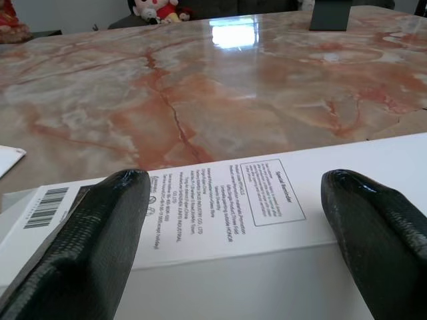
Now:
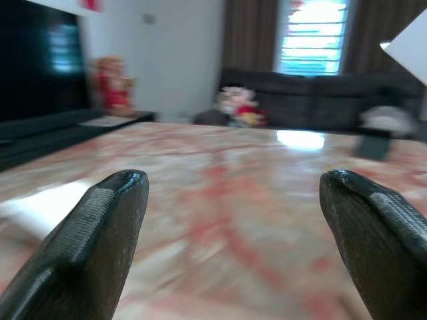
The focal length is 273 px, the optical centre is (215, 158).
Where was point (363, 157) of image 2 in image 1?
[321, 30]
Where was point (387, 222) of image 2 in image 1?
on the gripper
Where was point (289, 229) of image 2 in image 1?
[272, 128]
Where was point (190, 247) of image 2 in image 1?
hidden
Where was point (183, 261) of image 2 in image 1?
hidden
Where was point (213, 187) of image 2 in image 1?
[156, 97]
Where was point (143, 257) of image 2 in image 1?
hidden
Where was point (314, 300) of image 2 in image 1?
hidden
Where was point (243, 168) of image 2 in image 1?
[187, 66]
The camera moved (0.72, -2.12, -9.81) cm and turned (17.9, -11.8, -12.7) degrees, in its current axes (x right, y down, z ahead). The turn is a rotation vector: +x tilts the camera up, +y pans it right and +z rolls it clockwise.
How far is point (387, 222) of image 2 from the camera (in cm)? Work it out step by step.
Match in image 1: it moves with the camera, so can't triangulate
Depth ~ 6.4 cm
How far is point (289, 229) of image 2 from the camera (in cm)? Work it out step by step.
Match in image 1: (272, 128)
Lens distortion: small
Corrected for the turn = (272, 128) rotated by (-17.9, 11.8, 12.7) degrees = (332, 236)
Disparity in x = 332 - 289 = 43 px
Pixels from centre = 332 - 215 = 117 px
Depth = (focal length * move right - pixels from centre * move ahead) / disparity = (273 * 0.72 - 117 * (-9.81)) / 43 = (196.56 - (-1147.77)) / 43 = 1344.33 / 43 = 31.3 cm
